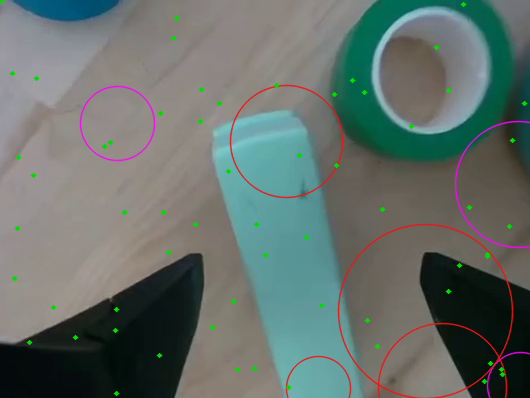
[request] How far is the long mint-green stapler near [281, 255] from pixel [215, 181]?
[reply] 0.057 metres
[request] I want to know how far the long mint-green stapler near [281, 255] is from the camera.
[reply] 0.101 metres
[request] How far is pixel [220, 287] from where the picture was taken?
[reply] 0.154 metres
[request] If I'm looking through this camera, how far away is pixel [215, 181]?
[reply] 0.148 metres
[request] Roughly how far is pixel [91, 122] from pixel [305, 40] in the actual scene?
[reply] 0.090 metres
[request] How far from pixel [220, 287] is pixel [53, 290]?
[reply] 0.070 metres
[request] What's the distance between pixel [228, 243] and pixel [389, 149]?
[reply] 0.074 metres
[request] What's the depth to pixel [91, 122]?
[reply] 0.143 metres
